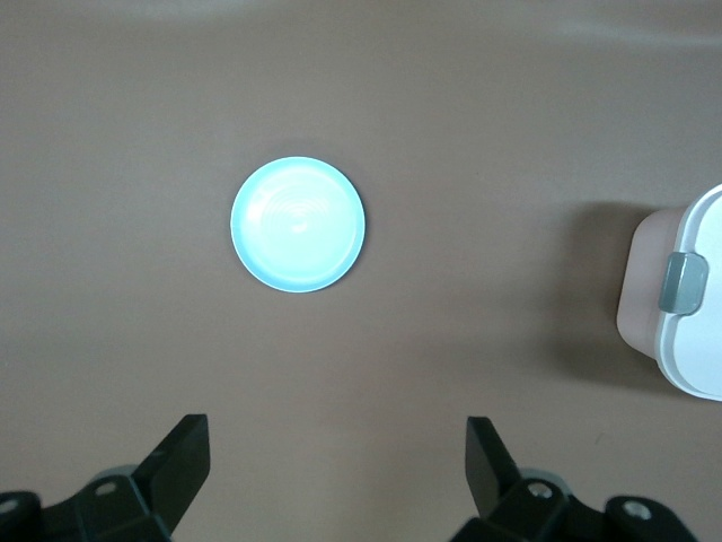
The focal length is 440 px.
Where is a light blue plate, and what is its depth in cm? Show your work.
Position in the image: (297, 215)
Opposite edges: (230, 224), (364, 224)
Span in pixels = 364 - 230 = 134 px
True span ≈ 18.7 cm
Distance from the camera = focal length × true span / span in pixels = 440 × 18.7 / 134 = 61.4 cm
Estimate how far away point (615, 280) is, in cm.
61.2
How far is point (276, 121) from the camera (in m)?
0.607
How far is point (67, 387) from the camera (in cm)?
64.8
